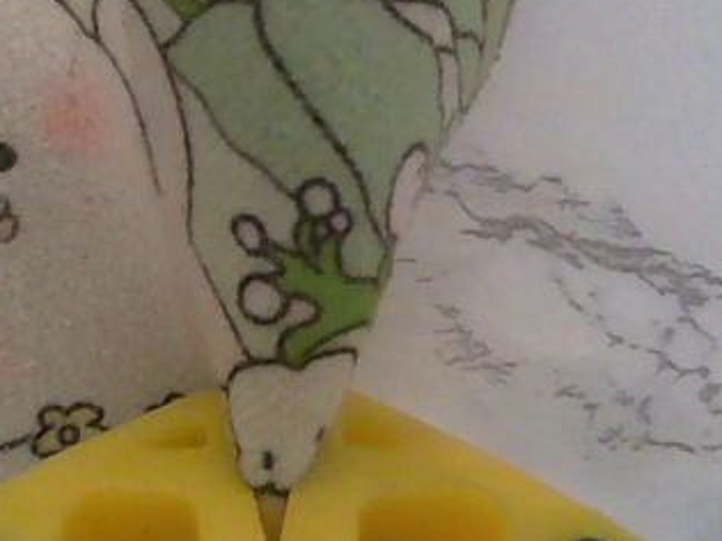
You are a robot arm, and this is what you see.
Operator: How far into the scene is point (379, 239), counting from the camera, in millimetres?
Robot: Approx. 68 millimetres.
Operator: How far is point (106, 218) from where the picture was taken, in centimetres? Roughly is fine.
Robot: Approx. 8 centimetres.
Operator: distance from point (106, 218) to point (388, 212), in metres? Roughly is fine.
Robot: Approx. 0.03 metres.
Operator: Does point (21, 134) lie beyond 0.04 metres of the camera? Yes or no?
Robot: Yes.
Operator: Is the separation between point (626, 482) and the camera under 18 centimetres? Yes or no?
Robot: Yes.
